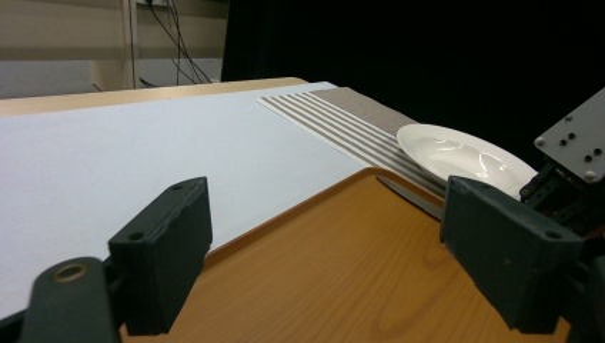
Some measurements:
depth check: pixel (x=243, y=129) beyond the wooden tray at (x=343, y=270)? True or false? true
Judging by depth only, is pixel (x=92, y=79) nearer to the viewer than pixel (x=109, y=137)? True or false? false
Tell me the distance from the viewpoint to pixel (x=373, y=269). Give it in cm. A rough figure will do. Write numbers in words. twenty-seven centimetres
